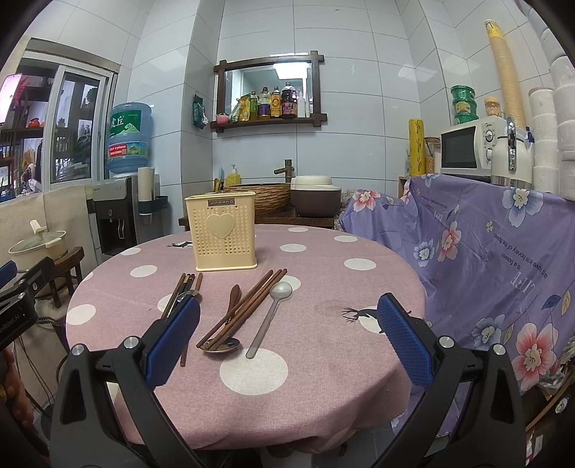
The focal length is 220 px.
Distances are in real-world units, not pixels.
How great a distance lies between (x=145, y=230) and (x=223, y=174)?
68.5 centimetres

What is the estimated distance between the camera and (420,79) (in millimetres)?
1080

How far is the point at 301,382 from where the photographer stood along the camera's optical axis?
182 mm

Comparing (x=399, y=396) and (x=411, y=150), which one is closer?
(x=399, y=396)

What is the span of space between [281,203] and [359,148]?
2.238 feet

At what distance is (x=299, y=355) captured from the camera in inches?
8.73

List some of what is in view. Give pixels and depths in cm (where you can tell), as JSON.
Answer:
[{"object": "metal spoon", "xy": [221, 346], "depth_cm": 22.4}, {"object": "wooden spoon", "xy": [233, 299], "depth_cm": 32.6}, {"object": "cream perforated utensil holder", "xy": [225, 236], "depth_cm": 44.0}, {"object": "microwave", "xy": [471, 148]}, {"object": "round pink dotted table", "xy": [323, 288], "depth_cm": 37.8}, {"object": "silver spoon", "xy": [280, 291], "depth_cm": 34.7}]

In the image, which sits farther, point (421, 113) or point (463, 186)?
point (421, 113)

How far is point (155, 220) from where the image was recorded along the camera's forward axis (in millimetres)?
1103

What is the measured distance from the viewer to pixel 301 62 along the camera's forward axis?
1.22 meters

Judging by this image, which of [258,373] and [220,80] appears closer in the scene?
[258,373]

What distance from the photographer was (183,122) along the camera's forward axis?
104.7 cm

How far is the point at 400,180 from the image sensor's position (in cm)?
134.2

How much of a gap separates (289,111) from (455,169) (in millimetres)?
1000

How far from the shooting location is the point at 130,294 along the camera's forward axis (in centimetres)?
33.1

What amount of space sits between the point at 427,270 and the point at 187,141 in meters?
1.42

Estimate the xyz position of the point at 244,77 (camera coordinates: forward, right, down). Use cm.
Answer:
(129.9, -31.9, -111.8)

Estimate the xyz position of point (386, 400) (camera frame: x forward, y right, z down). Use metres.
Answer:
(0.168, 0.106, 0.180)
